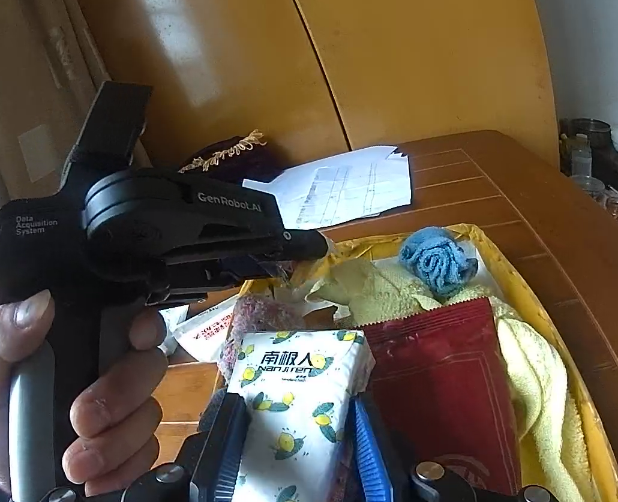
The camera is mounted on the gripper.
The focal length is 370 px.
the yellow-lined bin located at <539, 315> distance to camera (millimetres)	178
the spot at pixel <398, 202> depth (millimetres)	433
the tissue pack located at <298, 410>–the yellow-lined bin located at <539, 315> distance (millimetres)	149
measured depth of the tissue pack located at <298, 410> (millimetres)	116
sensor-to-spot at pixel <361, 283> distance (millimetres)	196
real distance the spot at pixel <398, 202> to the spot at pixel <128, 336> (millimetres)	362
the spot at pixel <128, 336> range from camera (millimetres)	132
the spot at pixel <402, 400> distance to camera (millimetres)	143
